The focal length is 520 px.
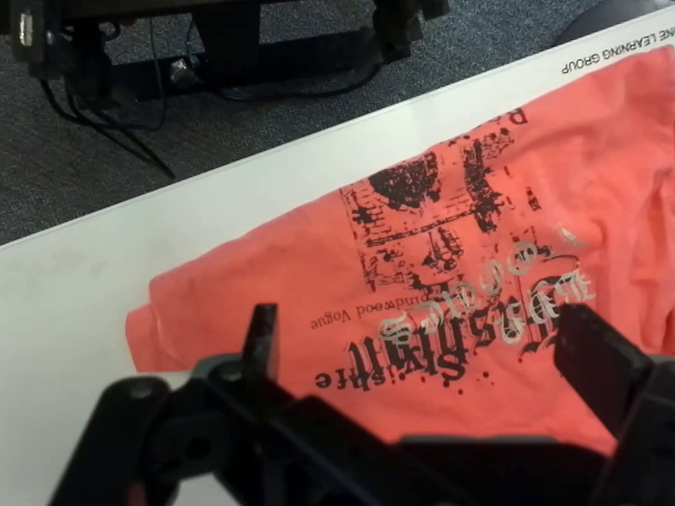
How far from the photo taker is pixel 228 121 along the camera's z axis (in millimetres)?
1094

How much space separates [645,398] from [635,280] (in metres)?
0.333

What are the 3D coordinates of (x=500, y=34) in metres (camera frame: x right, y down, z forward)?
(0.366, -0.491, 1.175)

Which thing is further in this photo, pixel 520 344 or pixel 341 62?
pixel 341 62

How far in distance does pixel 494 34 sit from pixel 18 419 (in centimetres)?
117.0

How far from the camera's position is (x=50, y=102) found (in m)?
1.027

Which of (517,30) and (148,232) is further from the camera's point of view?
(517,30)

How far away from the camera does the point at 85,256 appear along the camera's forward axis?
35.3cm

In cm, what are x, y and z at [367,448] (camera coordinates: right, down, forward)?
(0.5, 3.2, 8.5)

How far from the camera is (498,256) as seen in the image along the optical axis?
377 millimetres

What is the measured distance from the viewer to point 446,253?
1.196 feet

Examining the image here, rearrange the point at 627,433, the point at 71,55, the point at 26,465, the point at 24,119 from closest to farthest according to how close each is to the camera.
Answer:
the point at 627,433
the point at 71,55
the point at 26,465
the point at 24,119

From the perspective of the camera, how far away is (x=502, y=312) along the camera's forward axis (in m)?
0.387

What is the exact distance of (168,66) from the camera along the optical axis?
3.233ft

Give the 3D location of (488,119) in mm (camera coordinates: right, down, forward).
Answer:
(110, -97, 382)

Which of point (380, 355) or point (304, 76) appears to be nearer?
point (380, 355)

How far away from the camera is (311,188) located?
370mm

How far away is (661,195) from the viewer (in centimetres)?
38.7

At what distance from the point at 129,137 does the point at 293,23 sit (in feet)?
1.367

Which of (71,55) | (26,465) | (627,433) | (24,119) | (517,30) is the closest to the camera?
(627,433)

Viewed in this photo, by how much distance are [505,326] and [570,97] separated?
0.169 metres

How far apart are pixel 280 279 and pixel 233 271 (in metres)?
0.033

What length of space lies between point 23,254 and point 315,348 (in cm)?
21.2
